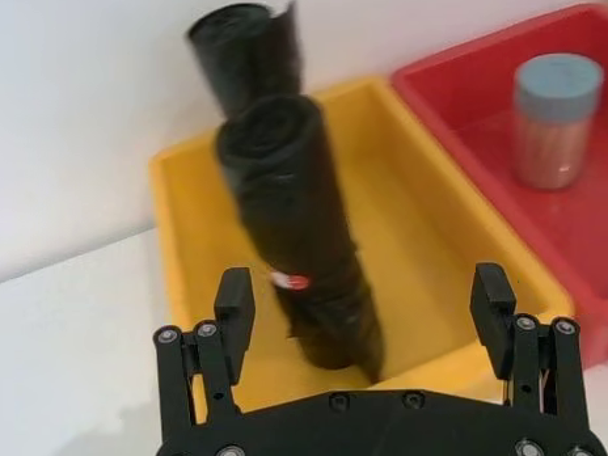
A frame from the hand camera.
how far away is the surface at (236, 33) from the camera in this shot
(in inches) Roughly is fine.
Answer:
11in.
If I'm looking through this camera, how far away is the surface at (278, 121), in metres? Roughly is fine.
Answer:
I'd say 0.21m.
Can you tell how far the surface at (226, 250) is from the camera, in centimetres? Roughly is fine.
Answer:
The surface at (226, 250) sits about 39cm away.
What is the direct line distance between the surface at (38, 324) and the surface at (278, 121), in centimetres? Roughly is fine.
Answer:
Estimated: 27cm.
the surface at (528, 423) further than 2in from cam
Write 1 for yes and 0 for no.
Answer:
1
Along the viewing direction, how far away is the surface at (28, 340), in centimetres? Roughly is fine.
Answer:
Roughly 37cm from the viewpoint.
